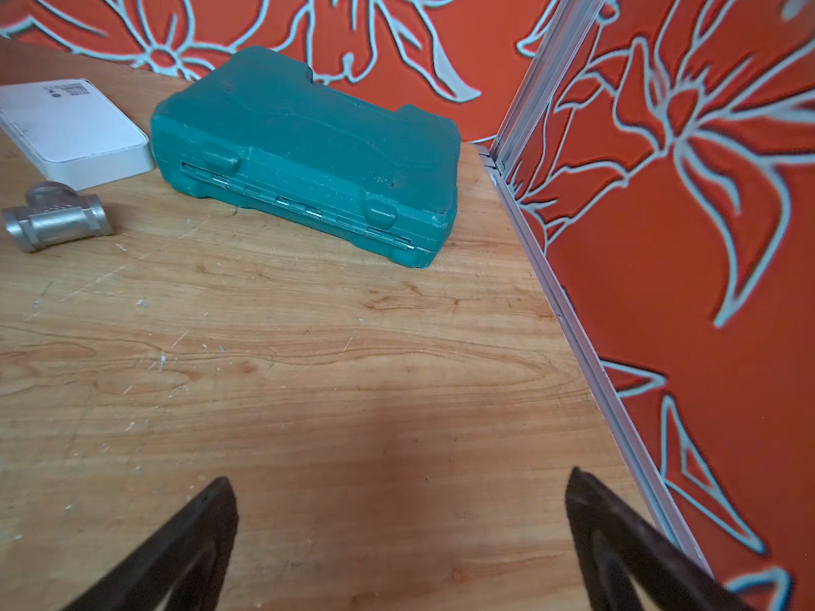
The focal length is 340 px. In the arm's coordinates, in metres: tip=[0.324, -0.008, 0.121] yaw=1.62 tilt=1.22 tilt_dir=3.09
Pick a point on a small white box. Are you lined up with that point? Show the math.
Small white box: pixel (78, 138)
Going straight down, the gripper lands at: (346, 554)
Error right in the picture ~ -0.234 m
Error up in the picture ~ 0.225 m
Picture right, in the arm's axes = (cos(yaw), sin(yaw)) = (cos(1.62), sin(1.62)) = (-0.049, 0.999)
Picture up, in the arm's axes = (-sin(yaw), cos(yaw)) = (-0.999, -0.049)
Move = error right * picture right + error up * picture up = -0.234 * (-0.049, 0.999) + 0.225 * (-0.999, -0.049) = (-0.213, -0.245) m
New position = tip + move = (0.324, -0.008) + (-0.213, -0.245) = (0.111, -0.253) m
Distance to move = sqrt((-0.213)**2 + (-0.245)**2) = 0.325 m
Lined up (within 0.02 m)? 0.325 >= 0.02, so no
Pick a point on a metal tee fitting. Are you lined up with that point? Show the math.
Metal tee fitting: pixel (61, 215)
Going straight down, the gripper lands at: (346, 554)
Error right in the picture ~ -0.202 m
Error up in the picture ~ 0.150 m
Picture right, in the arm's axes = (cos(yaw), sin(yaw)) = (cos(1.62), sin(1.62)) = (-0.049, 0.999)
Picture up, in the arm's axes = (-sin(yaw), cos(yaw)) = (-0.999, -0.049)
Move = error right * picture right + error up * picture up = -0.202 * (-0.049, 0.999) + 0.150 * (-0.999, -0.049) = (-0.140, -0.209) m
New position = tip + move = (0.324, -0.008) + (-0.140, -0.209) = (0.184, -0.217) m
Distance to move = sqrt((-0.140)**2 + (-0.209)**2) = 0.252 m
Lined up (within 0.02 m)? 0.252 >= 0.02, so no
